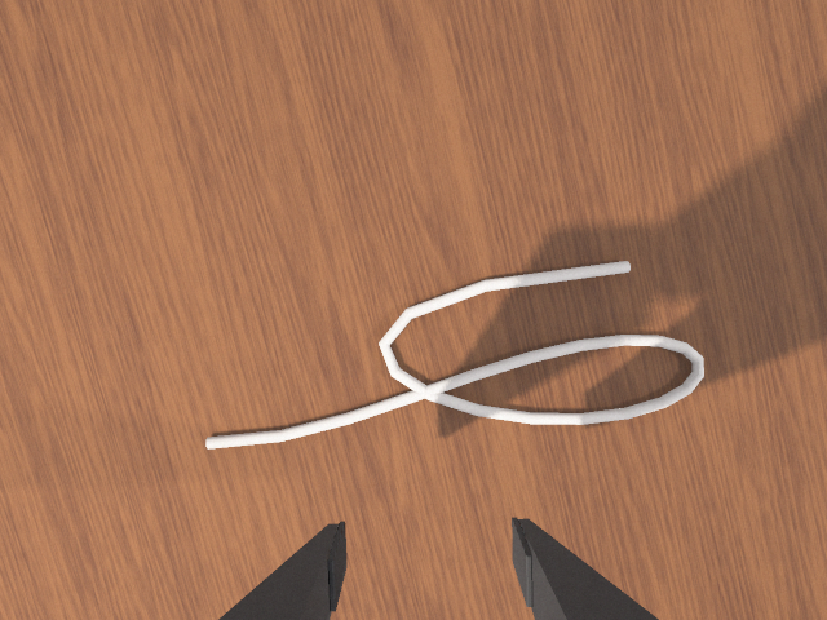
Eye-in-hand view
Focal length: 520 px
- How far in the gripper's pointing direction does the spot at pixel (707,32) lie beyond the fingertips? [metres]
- 0.058 metres
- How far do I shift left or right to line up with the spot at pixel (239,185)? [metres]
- Left: 0.071 metres
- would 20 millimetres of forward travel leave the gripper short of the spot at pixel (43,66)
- Yep
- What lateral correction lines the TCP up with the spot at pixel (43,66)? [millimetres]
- Left: 141 millimetres
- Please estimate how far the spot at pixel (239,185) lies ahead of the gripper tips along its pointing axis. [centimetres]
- 4.8 centimetres
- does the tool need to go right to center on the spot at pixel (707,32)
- Yep
